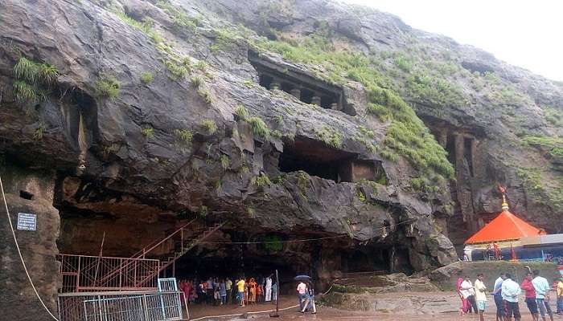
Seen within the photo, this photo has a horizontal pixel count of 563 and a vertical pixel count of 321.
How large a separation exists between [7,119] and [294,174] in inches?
434

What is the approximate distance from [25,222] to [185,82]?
6953 mm

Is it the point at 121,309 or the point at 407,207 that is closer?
the point at 121,309

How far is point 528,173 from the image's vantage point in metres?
29.8

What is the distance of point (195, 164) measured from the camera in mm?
14875

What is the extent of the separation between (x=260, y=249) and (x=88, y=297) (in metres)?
9.53

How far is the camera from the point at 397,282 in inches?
783

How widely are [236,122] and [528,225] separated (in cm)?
1865

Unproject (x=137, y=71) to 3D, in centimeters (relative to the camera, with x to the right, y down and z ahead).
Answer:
(-446, -276, 1392)

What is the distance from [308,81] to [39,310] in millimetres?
18246

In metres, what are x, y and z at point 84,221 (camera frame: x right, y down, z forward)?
(-6.77, 2.12, 15.41)

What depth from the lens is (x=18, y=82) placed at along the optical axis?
416 inches

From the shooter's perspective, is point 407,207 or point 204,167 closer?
point 204,167

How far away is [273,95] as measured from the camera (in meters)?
20.3

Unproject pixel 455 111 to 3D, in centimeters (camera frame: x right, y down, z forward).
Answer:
(1212, -344, 3117)

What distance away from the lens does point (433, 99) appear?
101 ft

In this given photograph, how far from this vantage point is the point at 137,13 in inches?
788

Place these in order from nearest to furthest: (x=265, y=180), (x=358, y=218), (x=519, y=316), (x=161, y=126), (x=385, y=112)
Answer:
(x=519, y=316), (x=161, y=126), (x=265, y=180), (x=358, y=218), (x=385, y=112)

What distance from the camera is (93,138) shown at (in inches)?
487

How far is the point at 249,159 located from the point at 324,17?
66.5ft

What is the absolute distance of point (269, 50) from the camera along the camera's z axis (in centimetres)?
2505

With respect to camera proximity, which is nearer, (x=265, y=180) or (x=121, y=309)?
(x=121, y=309)

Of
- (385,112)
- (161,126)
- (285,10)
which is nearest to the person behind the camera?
(161,126)
